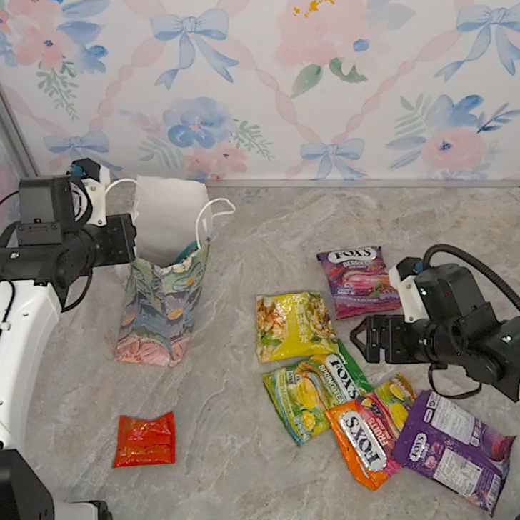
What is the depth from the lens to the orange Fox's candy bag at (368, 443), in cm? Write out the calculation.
Edges: (340, 454), (395, 432)
True size ≈ 9.3 cm
Size in pixels = √((395 − 340)² + (454 − 432)²) = 59 px
Focal length ≈ 530 px
Depth = focal length × true size / size in pixels = 530 × 9.3 / 59 = 83.5 cm
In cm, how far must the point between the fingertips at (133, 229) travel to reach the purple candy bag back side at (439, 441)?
57.7
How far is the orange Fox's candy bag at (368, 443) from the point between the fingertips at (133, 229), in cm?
49.7
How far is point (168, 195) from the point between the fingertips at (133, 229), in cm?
10.2
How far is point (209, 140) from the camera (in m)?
1.180
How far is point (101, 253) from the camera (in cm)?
70.1
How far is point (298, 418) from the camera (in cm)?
86.3
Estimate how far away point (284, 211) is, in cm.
118.3
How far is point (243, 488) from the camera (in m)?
0.820
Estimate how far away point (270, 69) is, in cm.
105.1
